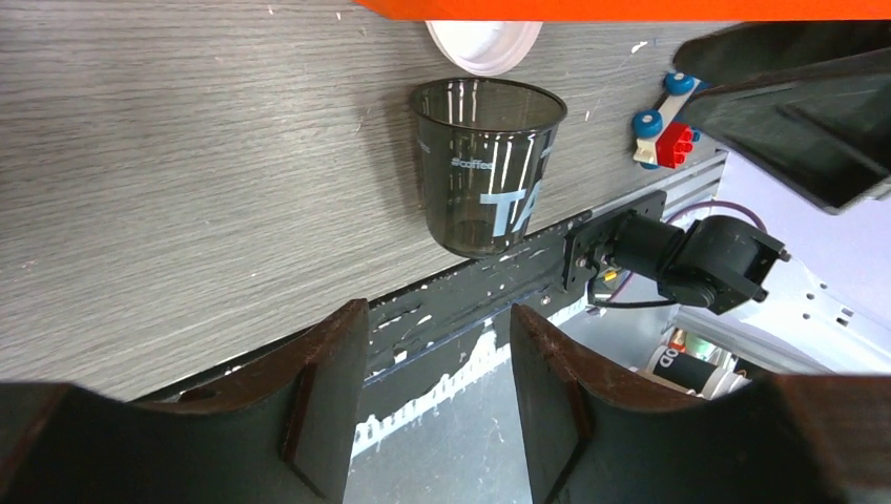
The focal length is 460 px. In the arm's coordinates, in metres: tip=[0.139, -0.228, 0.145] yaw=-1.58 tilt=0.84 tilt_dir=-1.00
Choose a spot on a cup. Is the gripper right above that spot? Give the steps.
Cup: pixel (469, 141)
Spot straight below the gripper: (266, 207)
Error right in the picture ≈ 0.078 m
Error up in the picture ≈ 0.035 m
Picture right, in the arm's axes = (cos(yaw), sin(yaw)) = (cos(-1.58), sin(-1.58)) = (-0.009, -1.000)
Picture up, in the arm's axes = (-sin(yaw), cos(yaw)) = (1.000, -0.009)
Move = error right × picture right + error up × picture up = 0.078 × (-0.009, -1.000) + 0.035 × (1.000, -0.009) = (0.034, -0.078) m
Goal = tip + move = (0.139, -0.228) + (0.034, -0.078) = (0.173, -0.306) m
Distance to move = √(0.034² + (-0.078)²) = 0.085 m
Lined up (within 0.02 m)? 0.085 ≥ 0.02, so no
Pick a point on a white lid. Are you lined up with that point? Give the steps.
White lid: pixel (483, 46)
Spot straight below the gripper: (266, 207)
Error right in the picture ≈ 0.152 m
Error up in the picture ≈ 0.075 m
Picture right, in the arm's axes = (cos(yaw), sin(yaw)) = (cos(-1.58), sin(-1.58)) = (-0.009, -1.000)
Picture up, in the arm's axes = (-sin(yaw), cos(yaw)) = (1.000, -0.009)
Move = error right × picture right + error up × picture up = 0.152 × (-0.009, -1.000) + 0.075 × (1.000, -0.009) = (0.074, -0.153) m
Goal = tip + move = (0.139, -0.228) + (0.074, -0.153) = (0.213, -0.381) m
Distance to move = √(0.074² + (-0.153)²) = 0.170 m
Lined up (within 0.02 m)? 0.170 ≥ 0.02, so no
